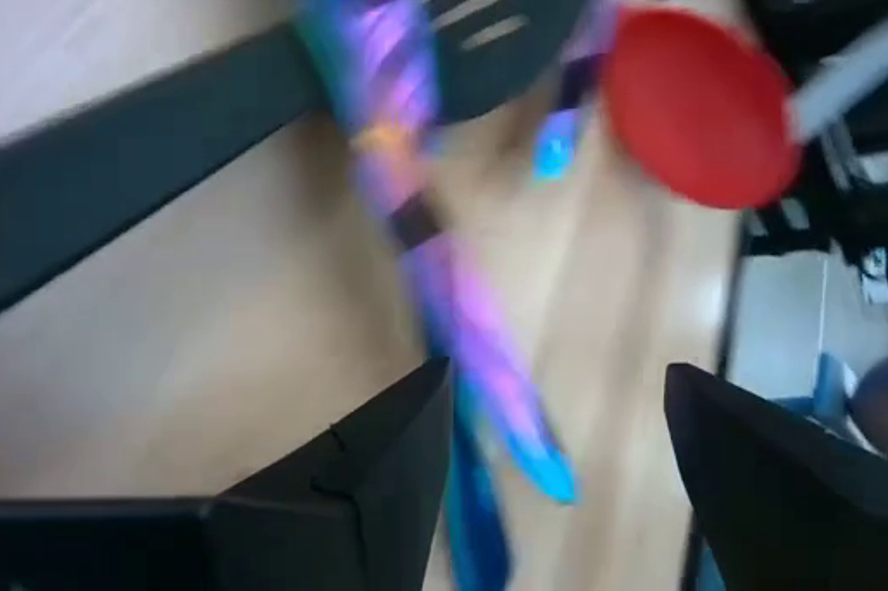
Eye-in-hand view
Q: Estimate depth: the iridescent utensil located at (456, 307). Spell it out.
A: One hundred thirty-three millimetres.
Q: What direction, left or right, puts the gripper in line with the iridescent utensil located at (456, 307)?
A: Left.
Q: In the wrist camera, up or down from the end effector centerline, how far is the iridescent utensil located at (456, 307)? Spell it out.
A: Up: five millimetres.
